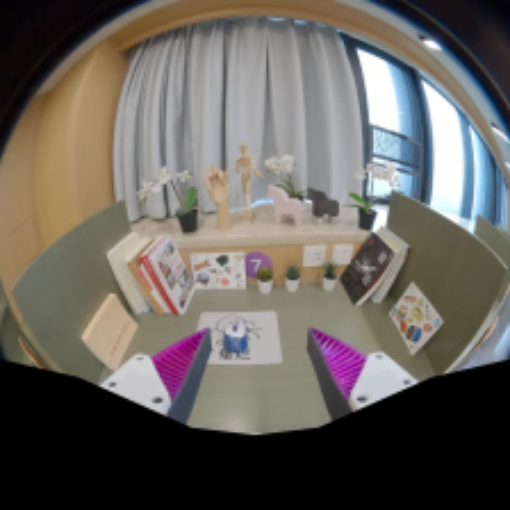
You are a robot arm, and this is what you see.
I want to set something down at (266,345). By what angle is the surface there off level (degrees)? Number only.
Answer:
0
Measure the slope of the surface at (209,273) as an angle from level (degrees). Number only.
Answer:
81
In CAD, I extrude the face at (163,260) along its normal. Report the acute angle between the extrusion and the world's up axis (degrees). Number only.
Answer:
76
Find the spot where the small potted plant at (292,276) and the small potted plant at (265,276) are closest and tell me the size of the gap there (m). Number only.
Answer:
0.054
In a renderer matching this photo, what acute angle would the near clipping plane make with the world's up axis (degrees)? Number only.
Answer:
29
